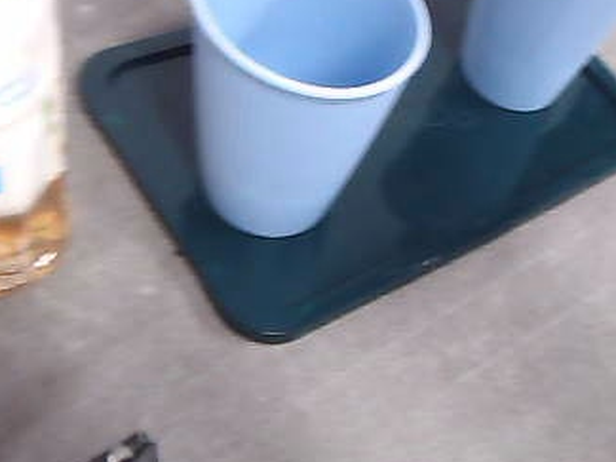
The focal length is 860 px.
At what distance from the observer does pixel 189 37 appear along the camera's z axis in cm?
43.3

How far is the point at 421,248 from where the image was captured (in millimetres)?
393

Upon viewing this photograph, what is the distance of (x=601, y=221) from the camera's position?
1.403 ft

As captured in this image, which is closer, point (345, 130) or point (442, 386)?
point (345, 130)

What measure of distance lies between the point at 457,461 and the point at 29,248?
0.600 ft

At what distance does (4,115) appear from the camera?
26.6 cm

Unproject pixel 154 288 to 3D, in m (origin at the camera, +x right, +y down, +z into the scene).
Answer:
(-0.062, 0.023, 0.363)

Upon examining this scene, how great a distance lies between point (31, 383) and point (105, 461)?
233 millimetres

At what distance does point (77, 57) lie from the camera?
0.421 meters

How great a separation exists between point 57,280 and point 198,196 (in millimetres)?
67

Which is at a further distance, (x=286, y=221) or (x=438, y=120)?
(x=438, y=120)

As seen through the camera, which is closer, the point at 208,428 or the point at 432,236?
the point at 208,428

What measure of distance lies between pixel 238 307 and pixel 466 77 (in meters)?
0.190

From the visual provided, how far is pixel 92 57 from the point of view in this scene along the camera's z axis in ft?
1.358

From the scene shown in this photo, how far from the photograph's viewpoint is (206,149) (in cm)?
35.4

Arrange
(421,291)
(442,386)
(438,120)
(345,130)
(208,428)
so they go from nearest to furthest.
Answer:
(345,130) → (208,428) → (442,386) → (421,291) → (438,120)

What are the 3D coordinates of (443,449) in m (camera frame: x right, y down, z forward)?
(0.055, 0.089, 0.346)

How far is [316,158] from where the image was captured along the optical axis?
0.324 m

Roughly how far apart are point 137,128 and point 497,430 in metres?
0.206

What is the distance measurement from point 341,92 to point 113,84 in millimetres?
159

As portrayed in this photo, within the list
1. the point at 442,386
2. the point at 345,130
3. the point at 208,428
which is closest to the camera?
the point at 345,130

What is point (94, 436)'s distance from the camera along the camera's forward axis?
32.6cm

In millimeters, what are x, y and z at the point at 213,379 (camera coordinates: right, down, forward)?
(-36, 58, 346)
